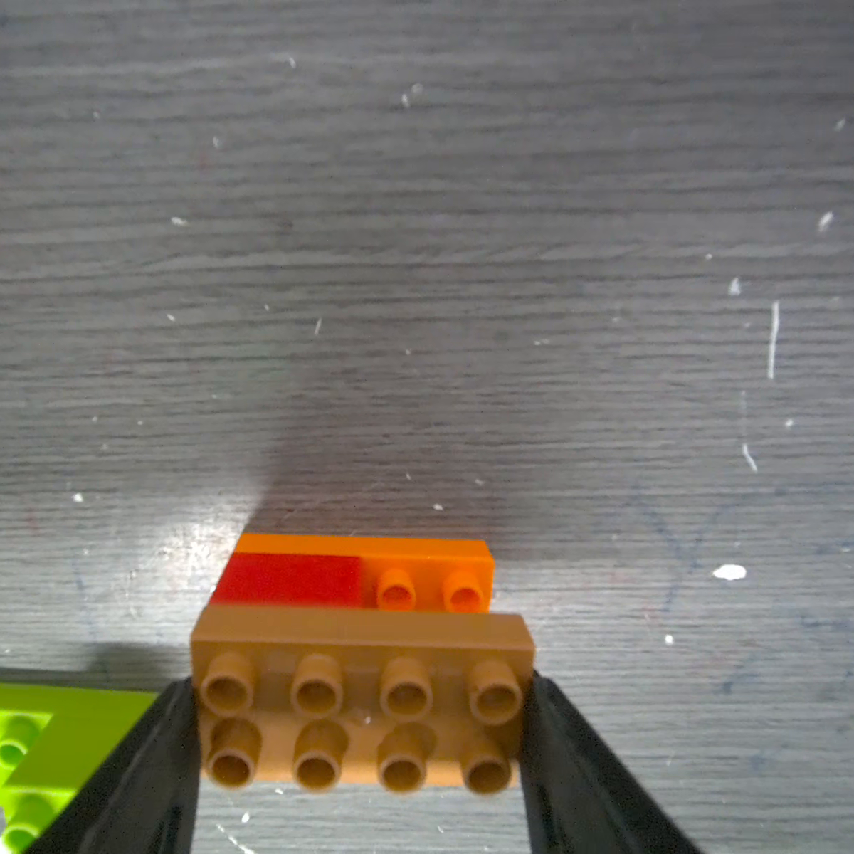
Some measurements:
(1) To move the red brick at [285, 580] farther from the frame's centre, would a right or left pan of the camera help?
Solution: right
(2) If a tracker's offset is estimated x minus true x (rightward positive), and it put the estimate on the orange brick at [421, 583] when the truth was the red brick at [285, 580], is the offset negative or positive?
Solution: positive
